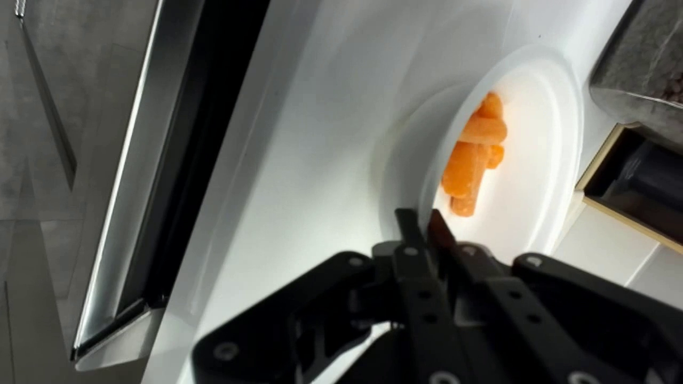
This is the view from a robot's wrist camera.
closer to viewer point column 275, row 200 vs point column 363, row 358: Point column 363, row 358
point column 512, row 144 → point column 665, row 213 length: 38 cm
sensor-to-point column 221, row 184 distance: 19 cm
